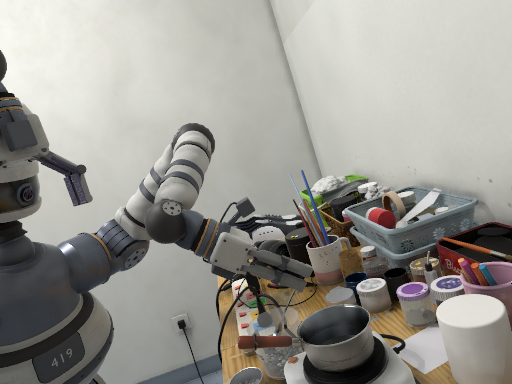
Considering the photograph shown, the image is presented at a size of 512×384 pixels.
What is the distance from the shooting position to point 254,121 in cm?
202.2

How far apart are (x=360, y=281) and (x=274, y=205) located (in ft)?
4.192

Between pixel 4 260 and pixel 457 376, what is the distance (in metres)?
0.736

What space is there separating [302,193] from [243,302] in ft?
2.194

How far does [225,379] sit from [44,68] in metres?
1.752

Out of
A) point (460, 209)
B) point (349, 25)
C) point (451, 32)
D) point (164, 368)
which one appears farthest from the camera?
point (164, 368)

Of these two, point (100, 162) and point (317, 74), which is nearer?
point (317, 74)

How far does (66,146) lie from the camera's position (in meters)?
1.937

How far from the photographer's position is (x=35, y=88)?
1891 mm

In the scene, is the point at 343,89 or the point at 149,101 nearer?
the point at 343,89

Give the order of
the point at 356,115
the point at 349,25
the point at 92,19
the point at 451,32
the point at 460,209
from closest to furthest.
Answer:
1. the point at 451,32
2. the point at 460,209
3. the point at 349,25
4. the point at 356,115
5. the point at 92,19

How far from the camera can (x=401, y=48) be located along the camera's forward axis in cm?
94.6

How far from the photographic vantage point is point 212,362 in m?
2.139

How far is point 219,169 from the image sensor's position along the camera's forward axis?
6.664 feet

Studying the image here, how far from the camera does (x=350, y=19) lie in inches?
45.70

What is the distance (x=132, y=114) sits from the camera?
6.408 ft

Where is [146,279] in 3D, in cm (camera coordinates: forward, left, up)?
(205.6, 55.7, -44.5)

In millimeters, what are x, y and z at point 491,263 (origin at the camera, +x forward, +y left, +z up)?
(622, -363, -110)

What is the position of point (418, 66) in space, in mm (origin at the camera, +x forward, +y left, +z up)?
(902, -363, 280)

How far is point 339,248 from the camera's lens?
3.085ft

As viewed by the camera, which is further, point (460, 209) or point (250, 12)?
point (250, 12)

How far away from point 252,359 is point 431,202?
54.5cm

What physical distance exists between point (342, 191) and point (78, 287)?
85.4 centimetres
